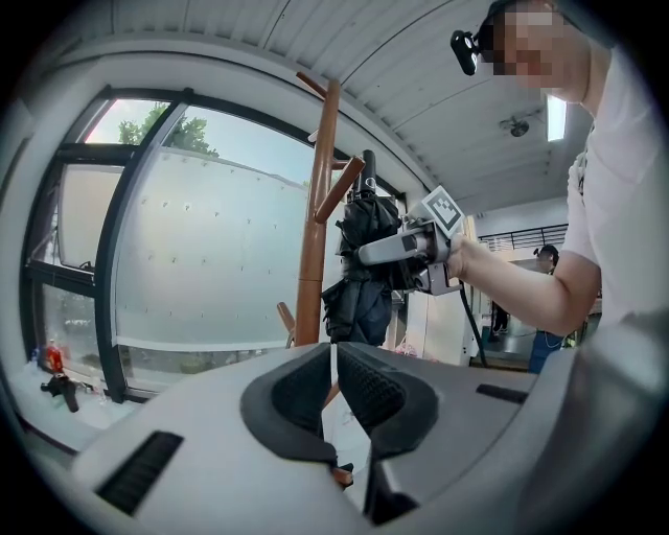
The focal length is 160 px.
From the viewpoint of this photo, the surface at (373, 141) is 1.25 metres away.
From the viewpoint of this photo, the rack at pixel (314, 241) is 0.19 metres away.
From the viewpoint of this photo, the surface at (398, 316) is 1.83 metres away.
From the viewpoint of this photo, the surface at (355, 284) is 0.20 metres away.
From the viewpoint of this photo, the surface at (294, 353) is 0.09 metres away.
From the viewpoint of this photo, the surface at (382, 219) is 0.19 metres away.
